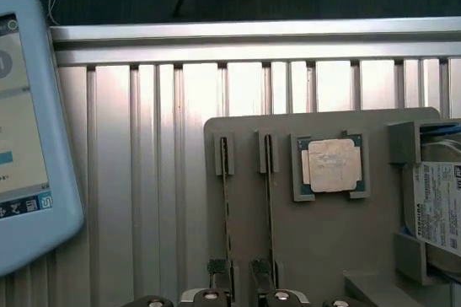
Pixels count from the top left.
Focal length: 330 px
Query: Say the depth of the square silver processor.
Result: Around 27.5 centimetres.
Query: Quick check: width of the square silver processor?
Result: Approximately 4.9 centimetres.
